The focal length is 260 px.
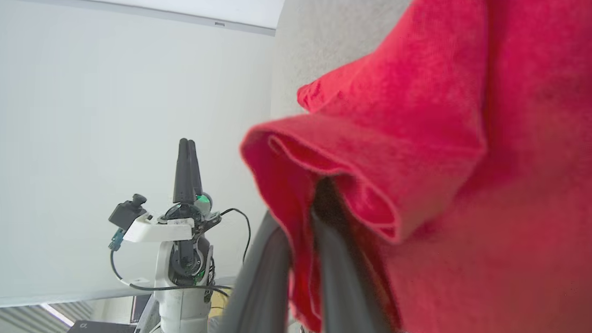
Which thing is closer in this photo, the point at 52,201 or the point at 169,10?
the point at 52,201

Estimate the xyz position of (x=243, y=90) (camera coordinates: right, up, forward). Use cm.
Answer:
(-17.9, 26.0, 89.1)

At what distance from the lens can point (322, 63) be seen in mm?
356

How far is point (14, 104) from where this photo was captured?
0.714m

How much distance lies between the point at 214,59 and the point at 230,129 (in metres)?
0.269

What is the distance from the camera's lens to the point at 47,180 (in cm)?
74.8

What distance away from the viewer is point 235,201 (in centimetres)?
87.2

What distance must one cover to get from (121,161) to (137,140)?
7.5cm

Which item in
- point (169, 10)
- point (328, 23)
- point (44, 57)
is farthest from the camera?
point (169, 10)

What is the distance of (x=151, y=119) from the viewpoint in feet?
2.665

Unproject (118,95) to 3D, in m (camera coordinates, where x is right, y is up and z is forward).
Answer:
(-0.536, 0.215, 0.789)

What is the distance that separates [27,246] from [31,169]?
0.221 m

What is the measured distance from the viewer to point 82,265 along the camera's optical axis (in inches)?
30.77

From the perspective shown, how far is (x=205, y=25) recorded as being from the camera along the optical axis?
959 mm

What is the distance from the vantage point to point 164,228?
33.0 centimetres

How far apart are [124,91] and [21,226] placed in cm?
48.1

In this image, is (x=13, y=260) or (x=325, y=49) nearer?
(x=325, y=49)

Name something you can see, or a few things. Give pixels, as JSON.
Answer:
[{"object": "red cloth", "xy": [417, 141]}]
